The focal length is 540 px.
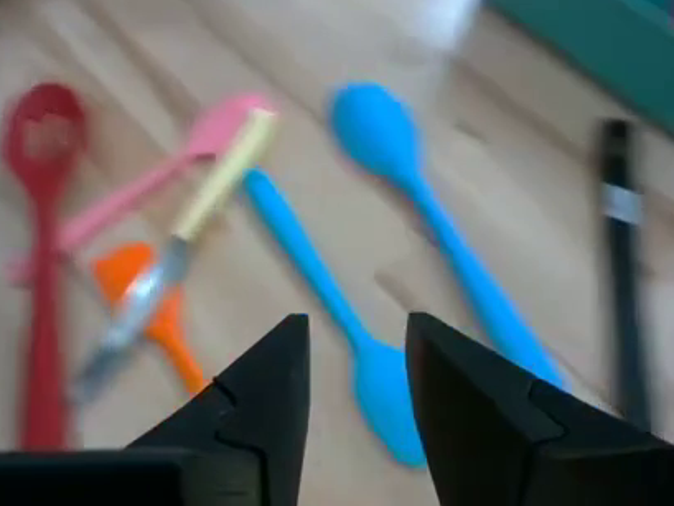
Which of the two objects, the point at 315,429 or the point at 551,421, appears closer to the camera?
the point at 551,421

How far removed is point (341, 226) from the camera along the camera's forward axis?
1.125ft

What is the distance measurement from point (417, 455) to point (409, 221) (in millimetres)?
142

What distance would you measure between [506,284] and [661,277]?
0.09m

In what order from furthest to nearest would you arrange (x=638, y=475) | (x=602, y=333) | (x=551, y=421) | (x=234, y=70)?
1. (x=234, y=70)
2. (x=602, y=333)
3. (x=551, y=421)
4. (x=638, y=475)

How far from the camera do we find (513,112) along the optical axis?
1.284ft

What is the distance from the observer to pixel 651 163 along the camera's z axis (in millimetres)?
370

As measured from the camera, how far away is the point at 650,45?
1.098 feet

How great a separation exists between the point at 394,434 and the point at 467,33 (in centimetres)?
31.5

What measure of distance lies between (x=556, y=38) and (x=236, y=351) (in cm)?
32.1

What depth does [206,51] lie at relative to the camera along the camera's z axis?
41.8cm

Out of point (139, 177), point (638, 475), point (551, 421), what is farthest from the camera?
point (139, 177)

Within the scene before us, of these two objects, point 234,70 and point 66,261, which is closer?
point 66,261

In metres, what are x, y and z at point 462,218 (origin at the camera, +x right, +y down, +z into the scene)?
(0.080, -0.022, 0.350)

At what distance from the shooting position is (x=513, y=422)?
0.216 ft

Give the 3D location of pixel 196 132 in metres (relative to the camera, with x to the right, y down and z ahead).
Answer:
(-0.099, -0.085, 0.376)

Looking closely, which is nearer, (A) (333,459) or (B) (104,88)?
(A) (333,459)

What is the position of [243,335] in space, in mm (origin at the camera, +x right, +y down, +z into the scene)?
(-54, 47, 309)

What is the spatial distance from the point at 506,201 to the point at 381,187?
0.08 meters

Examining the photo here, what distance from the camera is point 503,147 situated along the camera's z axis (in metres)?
0.38

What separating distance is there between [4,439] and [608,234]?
369 mm

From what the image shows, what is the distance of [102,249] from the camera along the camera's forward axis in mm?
332

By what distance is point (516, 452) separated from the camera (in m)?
0.07
